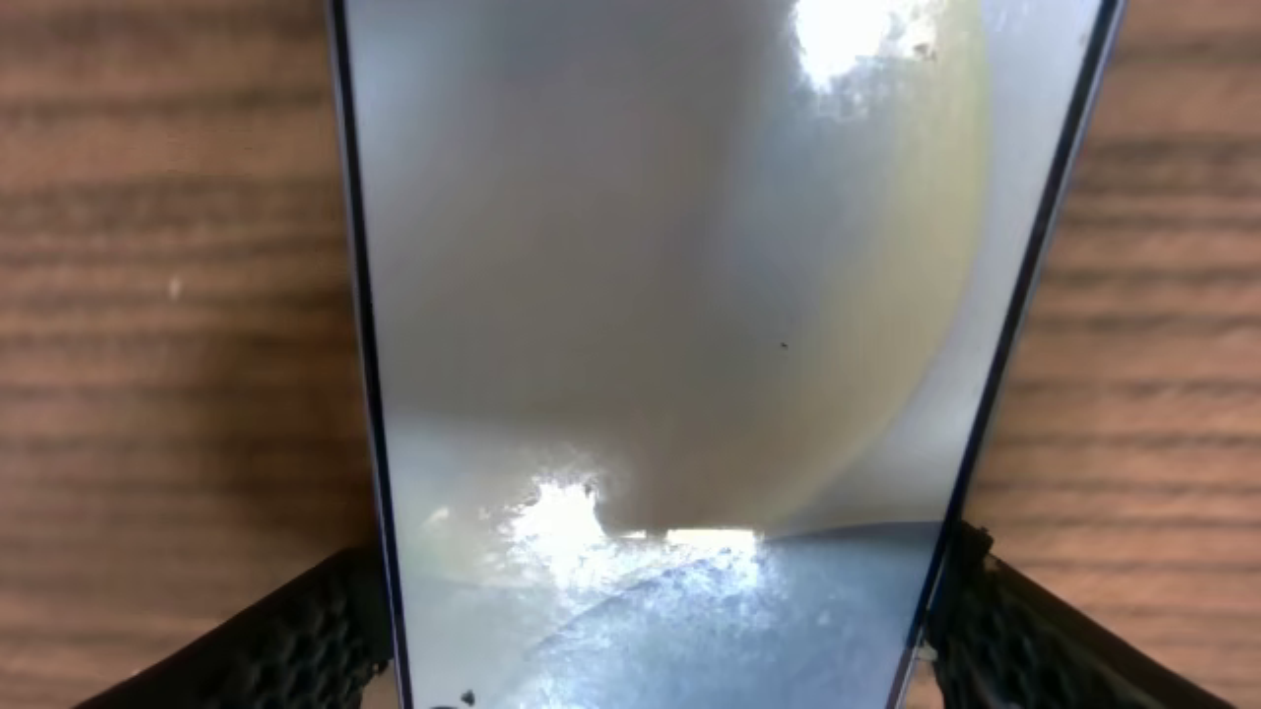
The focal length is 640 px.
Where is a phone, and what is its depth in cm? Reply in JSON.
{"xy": [702, 199], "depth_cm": 7.2}
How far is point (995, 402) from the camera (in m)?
0.086
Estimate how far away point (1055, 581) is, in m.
0.098
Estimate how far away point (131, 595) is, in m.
0.101
